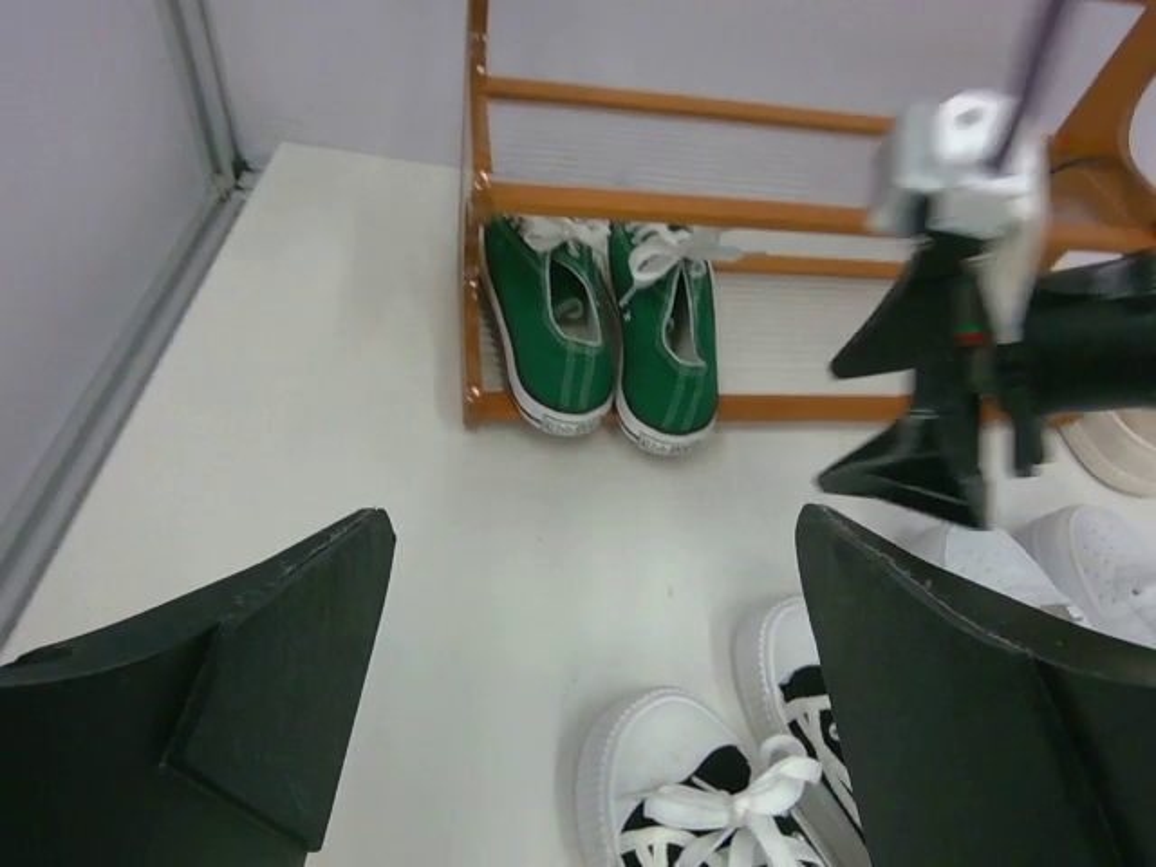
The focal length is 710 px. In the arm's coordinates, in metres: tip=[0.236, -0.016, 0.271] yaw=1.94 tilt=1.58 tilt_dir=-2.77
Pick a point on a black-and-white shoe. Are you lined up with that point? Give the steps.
Black-and-white shoe: at (781, 685)
Going straight down, the gripper lands at: (505, 811)
Offset right in the picture ≈ 0.137 m
Offset up in the picture ≈ 0.058 m
Picture right, in the arm's axes = (cos(yaw), sin(yaw)) = (cos(1.94), sin(1.94)) = (-0.361, 0.933)
Picture up, in the arm's axes = (-sin(yaw), cos(yaw)) = (-0.933, -0.361)
Move = offset right * picture right + offset up * picture up = 0.137 * (-0.361, 0.933) + 0.058 * (-0.933, -0.361) = (-0.104, 0.107) m
Target = tip + move = (0.236, -0.016) + (-0.104, 0.107) = (0.132, 0.091) m
Distance to move = sqrt((-0.104)^2 + 0.107^2) = 0.149 m
Lined up (within 0.02 m)? 0.149 >= 0.02, so no
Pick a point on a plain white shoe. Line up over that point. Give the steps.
Plain white shoe: at (1086, 546)
Going straight down, the gripper lands at: (505, 811)
Offset right in the picture ≈ 0.352 m
Offset up in the picture ≈ 0.156 m
Picture right, in the arm's axes = (cos(yaw), sin(yaw)) = (cos(1.94), sin(1.94)) = (-0.361, 0.933)
Picture up, in the arm's axes = (-sin(yaw), cos(yaw)) = (-0.933, -0.361)
Move = offset right * picture right + offset up * picture up = 0.352 * (-0.361, 0.933) + 0.156 * (-0.933, -0.361) = (-0.273, 0.272) m
Target = tip + move = (0.236, -0.016) + (-0.273, 0.272) = (-0.037, 0.256) m
Distance to move = sqrt((-0.273)^2 + 0.272^2) = 0.385 m
Already lined up (within 0.02 m)? 0.385 >= 0.02, so no
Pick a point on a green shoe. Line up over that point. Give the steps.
Green shoe: at (660, 270)
Going straight down, the gripper lands at: (505, 811)
Offset right in the picture ≈ 0.067 m
Offset up in the picture ≈ 0.299 m
Picture right, in the arm's axes = (cos(yaw), sin(yaw)) = (cos(1.94), sin(1.94)) = (-0.361, 0.933)
Picture up, in the arm's axes = (-sin(yaw), cos(yaw)) = (-0.933, -0.361)
Move = offset right * picture right + offset up * picture up = 0.067 * (-0.361, 0.933) + 0.299 * (-0.933, -0.361) = (-0.303, -0.045) m
Target = tip + move = (0.236, -0.016) + (-0.303, -0.045) = (-0.067, -0.061) m
Distance to move = sqrt((-0.303)^2 + (-0.045)^2) = 0.306 m
Already lined up (within 0.02 m)? 0.306 >= 0.02, so no
